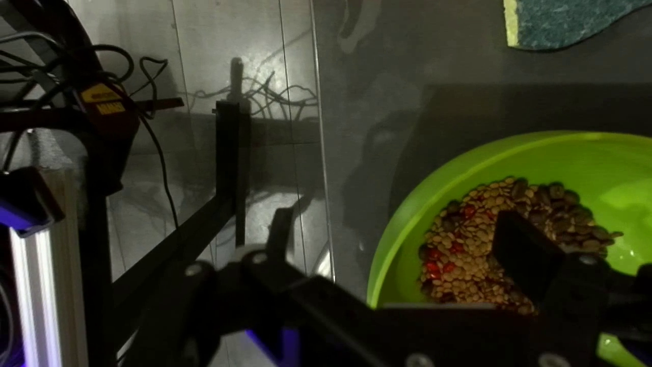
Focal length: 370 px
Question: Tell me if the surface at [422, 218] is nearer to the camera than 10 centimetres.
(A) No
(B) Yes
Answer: A

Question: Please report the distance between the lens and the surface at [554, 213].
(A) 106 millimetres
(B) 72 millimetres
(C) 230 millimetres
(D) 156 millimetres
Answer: C

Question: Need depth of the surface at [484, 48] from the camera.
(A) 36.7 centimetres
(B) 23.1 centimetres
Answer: B

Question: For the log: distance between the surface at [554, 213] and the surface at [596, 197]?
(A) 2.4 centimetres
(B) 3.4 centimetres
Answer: A

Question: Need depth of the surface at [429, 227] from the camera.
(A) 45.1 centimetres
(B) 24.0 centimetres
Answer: B

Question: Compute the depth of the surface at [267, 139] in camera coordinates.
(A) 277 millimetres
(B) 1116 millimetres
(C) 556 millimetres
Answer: B

